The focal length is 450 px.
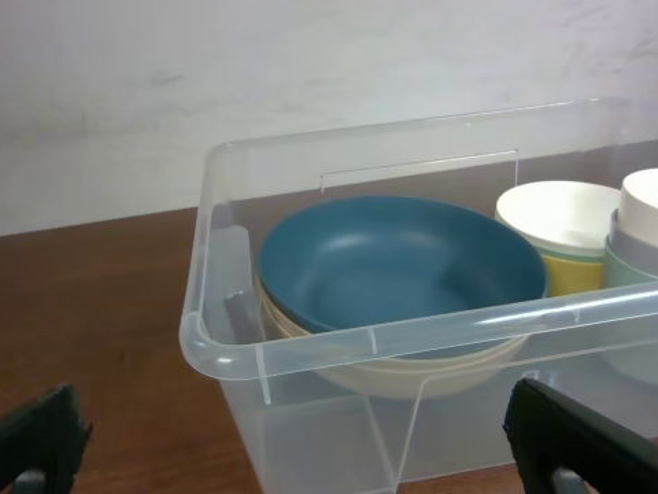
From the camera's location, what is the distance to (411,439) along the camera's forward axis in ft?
0.744

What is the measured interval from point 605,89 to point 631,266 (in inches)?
20.06

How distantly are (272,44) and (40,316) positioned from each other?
39.3 centimetres

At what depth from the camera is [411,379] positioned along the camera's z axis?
0.188 m

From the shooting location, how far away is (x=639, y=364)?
0.222 meters

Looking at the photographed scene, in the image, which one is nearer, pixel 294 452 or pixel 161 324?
pixel 294 452

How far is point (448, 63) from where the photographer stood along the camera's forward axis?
0.593m

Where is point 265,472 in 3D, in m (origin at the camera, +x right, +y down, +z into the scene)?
(-0.034, 0.118, 0.230)

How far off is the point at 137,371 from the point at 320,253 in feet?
0.576

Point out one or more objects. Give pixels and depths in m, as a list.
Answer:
- wall (135, 111): 0.532 m

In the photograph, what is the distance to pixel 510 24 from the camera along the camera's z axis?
58.7 cm

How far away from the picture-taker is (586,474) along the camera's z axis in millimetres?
75

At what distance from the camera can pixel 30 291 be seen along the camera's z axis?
0.442m

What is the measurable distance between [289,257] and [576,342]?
216 millimetres

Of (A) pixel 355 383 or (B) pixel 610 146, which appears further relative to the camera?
(B) pixel 610 146

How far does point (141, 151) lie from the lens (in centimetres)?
55.5

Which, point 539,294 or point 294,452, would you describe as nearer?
point 294,452

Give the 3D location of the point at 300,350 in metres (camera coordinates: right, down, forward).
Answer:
(-0.010, 0.038, 0.162)
